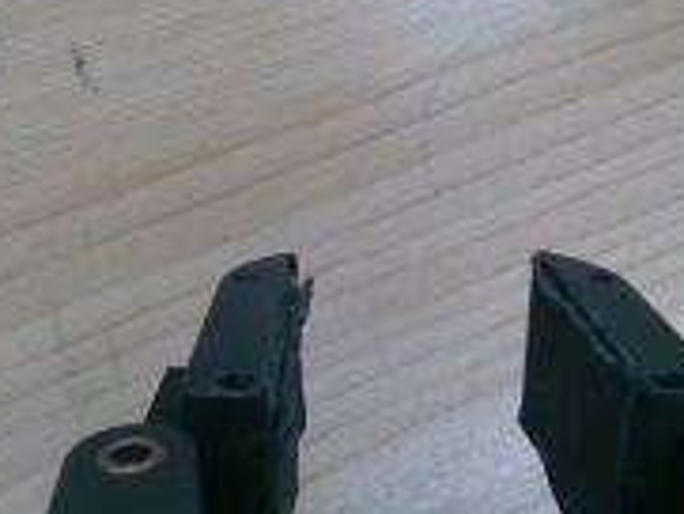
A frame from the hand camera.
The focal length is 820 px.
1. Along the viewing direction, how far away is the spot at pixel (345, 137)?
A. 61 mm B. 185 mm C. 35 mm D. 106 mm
B
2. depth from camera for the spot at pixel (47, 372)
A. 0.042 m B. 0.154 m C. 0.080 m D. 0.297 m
B
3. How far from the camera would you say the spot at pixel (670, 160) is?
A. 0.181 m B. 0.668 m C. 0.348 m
A
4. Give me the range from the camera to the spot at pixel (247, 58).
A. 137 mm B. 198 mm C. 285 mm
B
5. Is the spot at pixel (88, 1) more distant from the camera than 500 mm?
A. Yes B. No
B
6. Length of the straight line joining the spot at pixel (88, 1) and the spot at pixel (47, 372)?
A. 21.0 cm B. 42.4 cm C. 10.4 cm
C
